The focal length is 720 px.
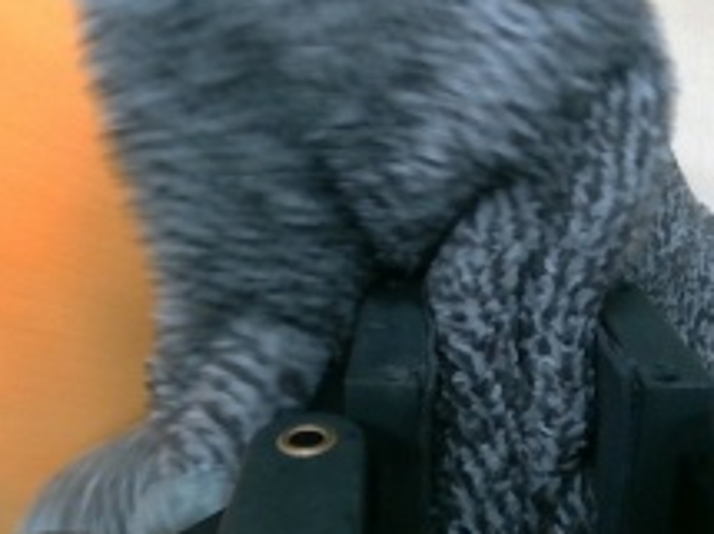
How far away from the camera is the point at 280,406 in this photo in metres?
0.088

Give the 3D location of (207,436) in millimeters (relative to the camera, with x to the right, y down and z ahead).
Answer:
(-17, 20, 87)

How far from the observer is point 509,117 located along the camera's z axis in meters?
0.082

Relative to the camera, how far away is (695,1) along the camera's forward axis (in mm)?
225

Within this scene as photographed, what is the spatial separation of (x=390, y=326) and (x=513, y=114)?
0.028m

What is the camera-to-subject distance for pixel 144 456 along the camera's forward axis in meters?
0.090

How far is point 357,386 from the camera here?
0.241ft

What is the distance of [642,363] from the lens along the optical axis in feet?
0.240

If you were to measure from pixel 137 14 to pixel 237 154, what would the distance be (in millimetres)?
19

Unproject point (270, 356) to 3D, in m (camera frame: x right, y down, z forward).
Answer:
(-0.010, 0.011, 0.088)

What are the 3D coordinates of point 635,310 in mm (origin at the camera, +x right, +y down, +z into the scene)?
(34, 5, 85)

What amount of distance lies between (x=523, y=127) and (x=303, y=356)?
3.8 cm

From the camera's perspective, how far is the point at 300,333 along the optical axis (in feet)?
0.296

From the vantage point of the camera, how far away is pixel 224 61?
0.084 meters

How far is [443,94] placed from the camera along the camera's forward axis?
0.268 feet

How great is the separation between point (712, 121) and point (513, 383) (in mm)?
161

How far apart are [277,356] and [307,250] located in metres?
0.013

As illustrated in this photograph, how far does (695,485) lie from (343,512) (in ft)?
0.119
